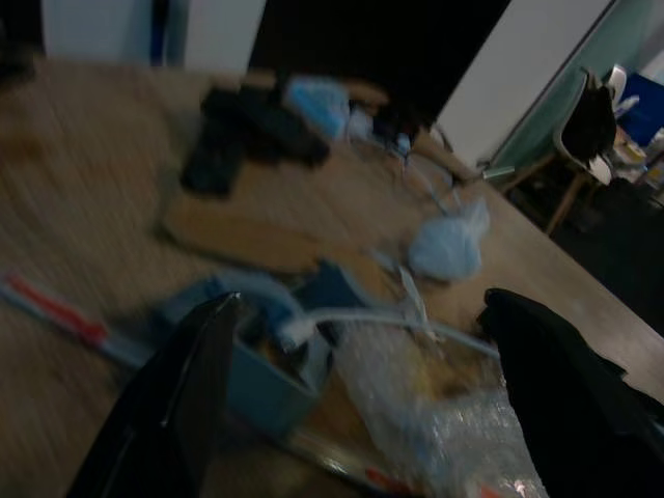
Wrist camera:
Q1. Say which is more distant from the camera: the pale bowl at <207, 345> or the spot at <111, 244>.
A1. Not found.

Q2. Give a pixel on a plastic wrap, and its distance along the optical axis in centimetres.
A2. <416, 410>, 16.7 cm

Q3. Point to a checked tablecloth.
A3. No checked tablecloth in view.

